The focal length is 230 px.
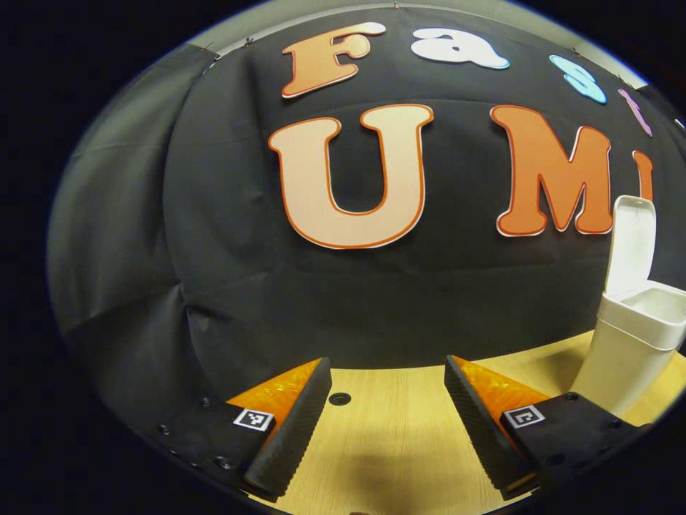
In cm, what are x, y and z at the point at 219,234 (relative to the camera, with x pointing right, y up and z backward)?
(-26.9, 5.7, -44.2)

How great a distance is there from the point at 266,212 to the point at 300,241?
0.11 meters

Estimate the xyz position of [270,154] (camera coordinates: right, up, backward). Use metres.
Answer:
(-0.169, 0.252, -0.441)

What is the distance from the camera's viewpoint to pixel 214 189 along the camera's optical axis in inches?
16.89

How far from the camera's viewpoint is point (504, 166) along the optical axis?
1.031ft

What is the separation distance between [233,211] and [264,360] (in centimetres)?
40.0

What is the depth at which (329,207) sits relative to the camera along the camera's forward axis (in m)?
0.43

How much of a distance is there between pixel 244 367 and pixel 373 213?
1.616ft

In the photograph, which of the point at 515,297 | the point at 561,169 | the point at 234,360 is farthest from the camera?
the point at 234,360

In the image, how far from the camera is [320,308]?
0.50 metres

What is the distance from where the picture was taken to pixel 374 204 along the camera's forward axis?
0.41m

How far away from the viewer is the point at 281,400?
0.09 meters

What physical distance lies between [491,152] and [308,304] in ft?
1.71

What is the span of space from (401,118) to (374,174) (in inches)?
5.45

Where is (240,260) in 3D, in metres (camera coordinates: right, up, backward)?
(-0.228, -0.004, -0.470)

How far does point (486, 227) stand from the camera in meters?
0.36

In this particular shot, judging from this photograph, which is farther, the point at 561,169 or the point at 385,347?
the point at 385,347

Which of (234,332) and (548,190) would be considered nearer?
(548,190)

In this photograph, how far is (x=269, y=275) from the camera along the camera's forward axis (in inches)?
19.91

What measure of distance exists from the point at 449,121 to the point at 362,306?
1.512ft

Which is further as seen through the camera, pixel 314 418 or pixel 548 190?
pixel 548 190

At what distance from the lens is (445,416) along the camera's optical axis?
12.26 inches

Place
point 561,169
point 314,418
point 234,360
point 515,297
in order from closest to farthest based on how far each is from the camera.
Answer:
1. point 314,418
2. point 561,169
3. point 515,297
4. point 234,360
